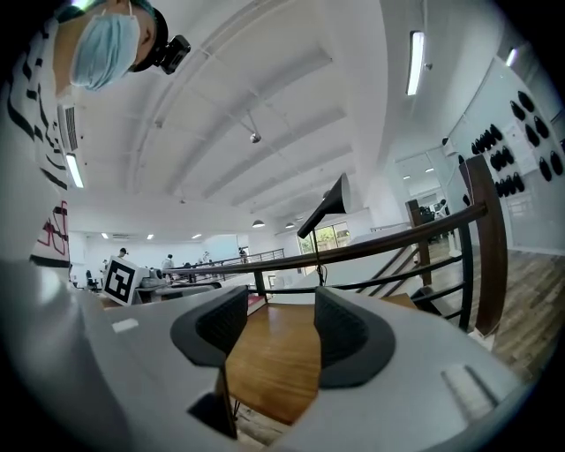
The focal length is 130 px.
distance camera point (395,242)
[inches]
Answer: 21.7 inches
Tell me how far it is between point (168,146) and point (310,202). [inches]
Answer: 228.6 inches
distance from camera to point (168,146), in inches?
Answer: 86.8 inches
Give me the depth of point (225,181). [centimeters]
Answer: 414.4 centimeters
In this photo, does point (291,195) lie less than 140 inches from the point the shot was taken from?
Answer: No
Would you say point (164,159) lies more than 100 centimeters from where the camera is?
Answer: Yes
